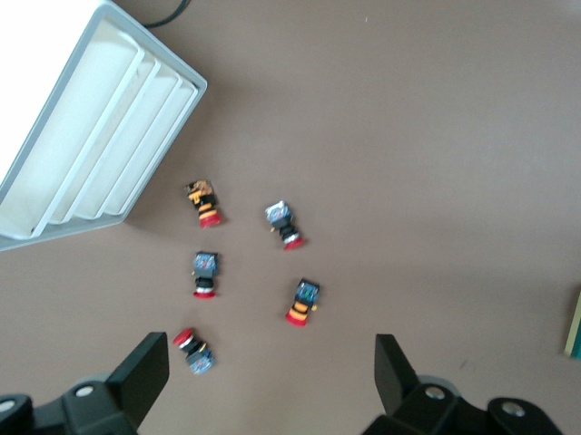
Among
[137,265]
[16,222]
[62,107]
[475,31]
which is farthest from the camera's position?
[137,265]

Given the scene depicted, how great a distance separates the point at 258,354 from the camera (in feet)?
2.088

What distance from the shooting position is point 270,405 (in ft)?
2.123

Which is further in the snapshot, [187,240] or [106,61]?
[187,240]

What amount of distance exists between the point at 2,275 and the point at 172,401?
1.299ft

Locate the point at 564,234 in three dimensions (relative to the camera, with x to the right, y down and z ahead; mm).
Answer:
(447, 21, 575)

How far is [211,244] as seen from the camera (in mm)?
617

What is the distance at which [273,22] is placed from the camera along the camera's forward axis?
564mm

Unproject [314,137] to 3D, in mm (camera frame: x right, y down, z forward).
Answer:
(35, -139, 583)

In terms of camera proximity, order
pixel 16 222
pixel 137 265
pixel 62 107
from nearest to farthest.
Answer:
pixel 62 107, pixel 16 222, pixel 137 265

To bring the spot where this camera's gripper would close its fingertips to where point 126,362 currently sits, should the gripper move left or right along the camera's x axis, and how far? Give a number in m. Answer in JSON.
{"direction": "left", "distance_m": 0.049}

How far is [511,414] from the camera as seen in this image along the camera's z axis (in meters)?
0.094

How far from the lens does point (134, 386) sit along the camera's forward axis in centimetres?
11.9

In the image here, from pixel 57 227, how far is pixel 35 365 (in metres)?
0.398

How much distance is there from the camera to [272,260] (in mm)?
613

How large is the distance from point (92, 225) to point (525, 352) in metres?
0.741

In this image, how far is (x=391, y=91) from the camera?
0.565m

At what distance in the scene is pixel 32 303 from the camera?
2.148 ft

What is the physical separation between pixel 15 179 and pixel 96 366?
0.461m

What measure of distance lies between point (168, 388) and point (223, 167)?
42.7 centimetres

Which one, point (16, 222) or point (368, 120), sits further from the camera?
point (368, 120)

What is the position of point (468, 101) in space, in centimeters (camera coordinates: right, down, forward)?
(28.1, -19.3, 55.9)

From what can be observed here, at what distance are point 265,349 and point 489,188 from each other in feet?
1.552

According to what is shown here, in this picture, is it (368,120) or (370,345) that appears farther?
(370,345)

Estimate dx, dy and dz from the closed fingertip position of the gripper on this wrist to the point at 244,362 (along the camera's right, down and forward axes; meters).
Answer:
(-0.079, 0.197, 0.476)

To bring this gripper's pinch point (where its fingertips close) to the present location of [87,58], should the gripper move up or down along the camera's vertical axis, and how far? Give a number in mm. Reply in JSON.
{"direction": "up", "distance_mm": 216}

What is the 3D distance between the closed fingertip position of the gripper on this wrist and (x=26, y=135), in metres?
0.313
